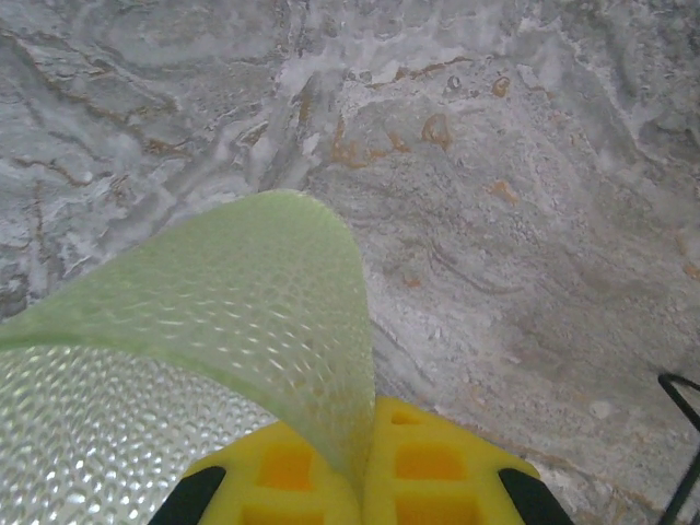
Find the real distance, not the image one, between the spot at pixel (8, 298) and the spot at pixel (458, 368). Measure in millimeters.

About 269 mm.

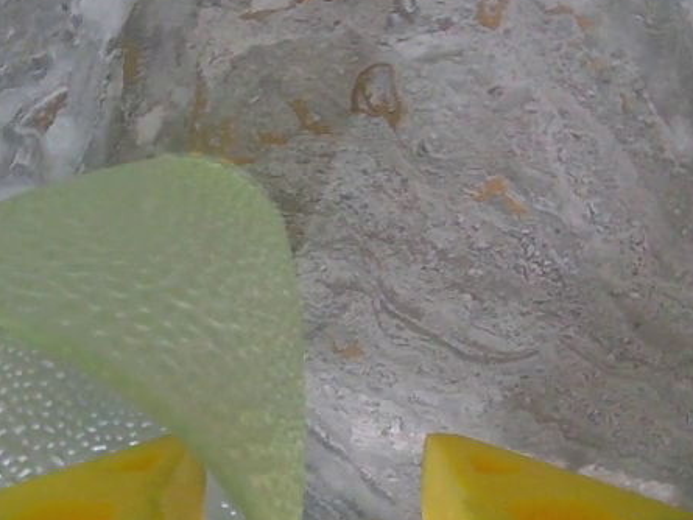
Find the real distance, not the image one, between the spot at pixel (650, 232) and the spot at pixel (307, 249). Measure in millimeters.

About 93 mm.

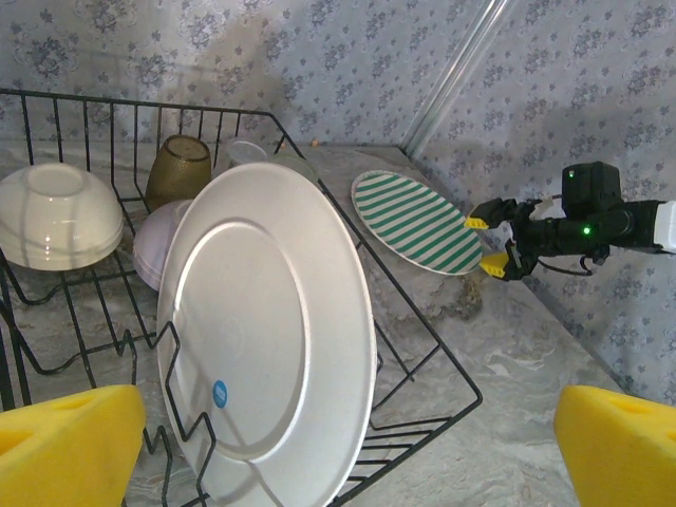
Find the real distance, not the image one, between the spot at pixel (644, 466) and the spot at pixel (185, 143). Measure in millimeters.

About 488 mm.

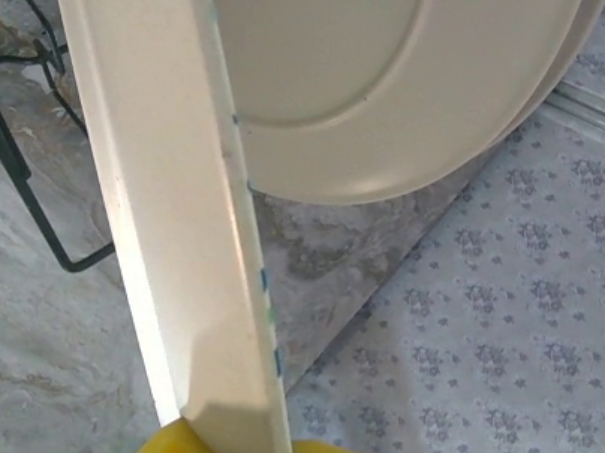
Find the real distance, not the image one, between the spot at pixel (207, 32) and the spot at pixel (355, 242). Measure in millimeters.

About 648 mm.

